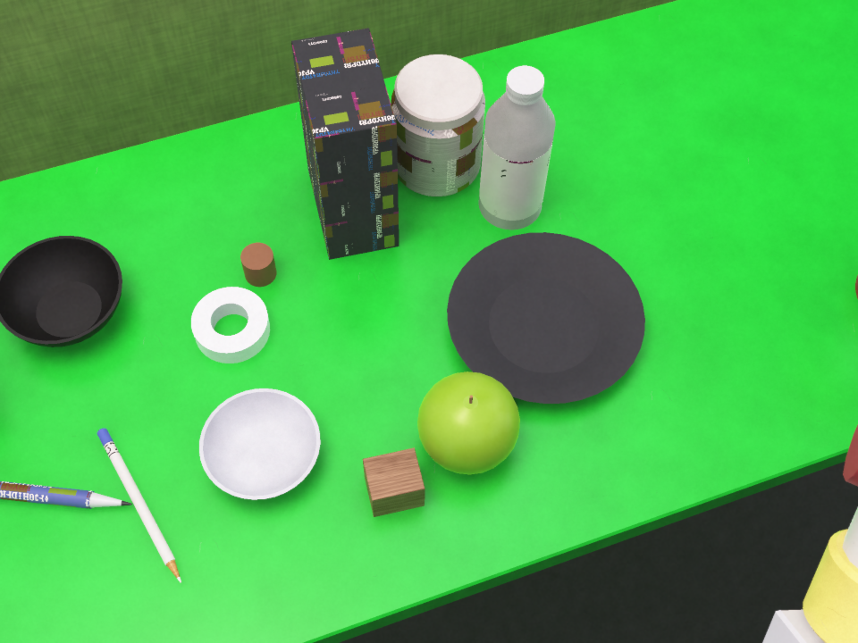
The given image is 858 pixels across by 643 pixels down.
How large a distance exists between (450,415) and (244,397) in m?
0.176

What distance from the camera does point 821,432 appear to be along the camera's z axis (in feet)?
3.091

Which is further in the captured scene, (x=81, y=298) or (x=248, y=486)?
(x=81, y=298)

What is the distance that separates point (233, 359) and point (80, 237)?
17.2cm

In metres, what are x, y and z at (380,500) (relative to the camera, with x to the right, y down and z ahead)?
(-0.037, 0.137, 0.873)

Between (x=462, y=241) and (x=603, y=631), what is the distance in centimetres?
81.0

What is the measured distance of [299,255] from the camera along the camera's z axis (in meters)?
1.023

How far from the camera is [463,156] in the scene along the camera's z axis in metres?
1.009

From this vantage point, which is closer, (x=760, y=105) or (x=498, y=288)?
(x=498, y=288)

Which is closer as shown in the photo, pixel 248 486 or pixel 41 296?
pixel 248 486

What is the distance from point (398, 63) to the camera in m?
1.408

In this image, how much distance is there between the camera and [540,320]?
988 millimetres

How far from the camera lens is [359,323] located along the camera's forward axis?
3.244 ft

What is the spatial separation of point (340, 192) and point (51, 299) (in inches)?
10.87

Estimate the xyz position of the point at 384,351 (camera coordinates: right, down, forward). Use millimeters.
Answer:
(-38, 26, 975)

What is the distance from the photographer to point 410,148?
3.283ft

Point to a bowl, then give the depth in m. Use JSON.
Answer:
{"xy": [59, 291], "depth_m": 0.997}

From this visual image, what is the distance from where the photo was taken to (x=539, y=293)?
100.1cm
